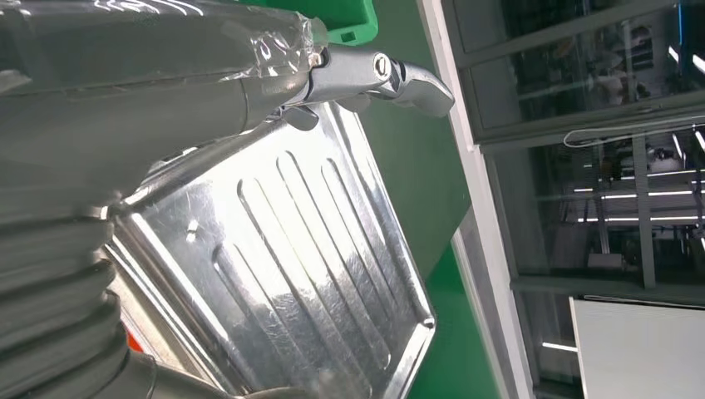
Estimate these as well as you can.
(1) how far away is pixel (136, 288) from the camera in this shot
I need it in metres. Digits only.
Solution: 0.173
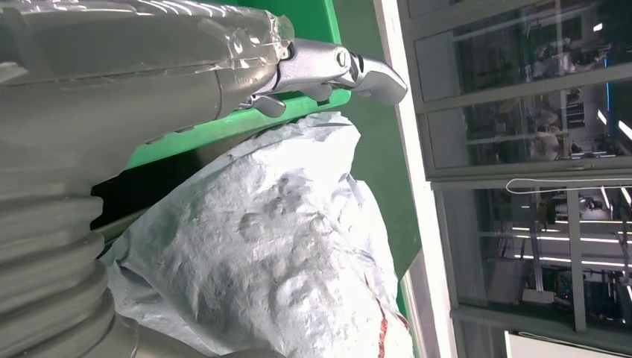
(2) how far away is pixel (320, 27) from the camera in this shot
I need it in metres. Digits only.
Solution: 0.334
